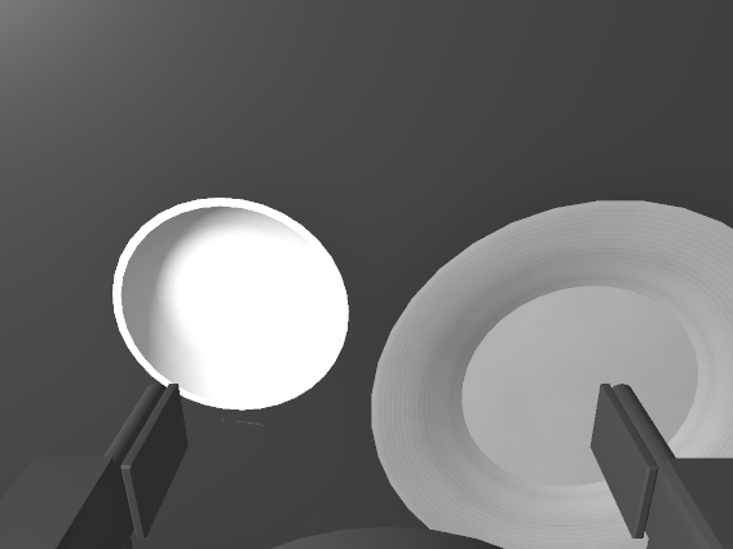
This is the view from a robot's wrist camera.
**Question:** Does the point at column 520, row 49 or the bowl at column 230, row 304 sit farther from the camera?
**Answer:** The bowl at column 230, row 304

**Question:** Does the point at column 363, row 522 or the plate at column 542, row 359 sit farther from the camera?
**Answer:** The point at column 363, row 522

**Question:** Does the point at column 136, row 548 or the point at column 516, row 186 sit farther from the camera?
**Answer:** The point at column 136, row 548

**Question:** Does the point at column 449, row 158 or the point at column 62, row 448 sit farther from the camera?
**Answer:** The point at column 62, row 448

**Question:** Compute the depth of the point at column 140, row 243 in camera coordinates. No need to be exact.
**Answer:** 0.22 metres

